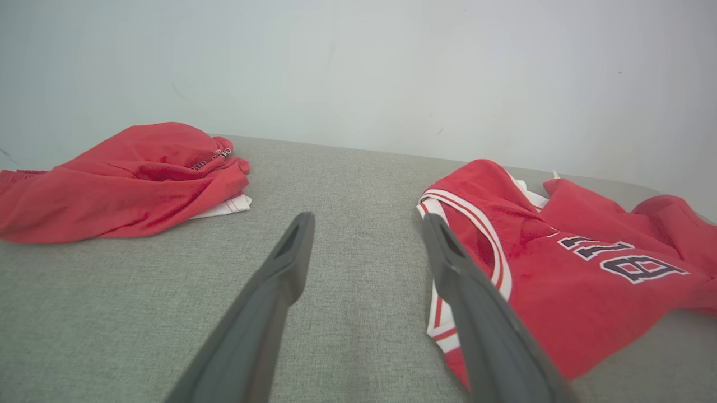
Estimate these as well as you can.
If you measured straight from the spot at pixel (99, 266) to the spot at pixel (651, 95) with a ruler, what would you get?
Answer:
It's about 104.6cm.
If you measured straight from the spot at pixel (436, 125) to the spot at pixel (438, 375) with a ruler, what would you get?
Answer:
It's about 56.3cm.
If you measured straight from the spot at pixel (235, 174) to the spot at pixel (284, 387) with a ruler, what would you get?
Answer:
It's about 18.4cm.
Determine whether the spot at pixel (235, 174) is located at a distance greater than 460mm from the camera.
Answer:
No
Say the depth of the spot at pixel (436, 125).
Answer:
Roughly 62.4cm from the viewpoint.
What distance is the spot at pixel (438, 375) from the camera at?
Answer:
About 17.3cm from the camera.
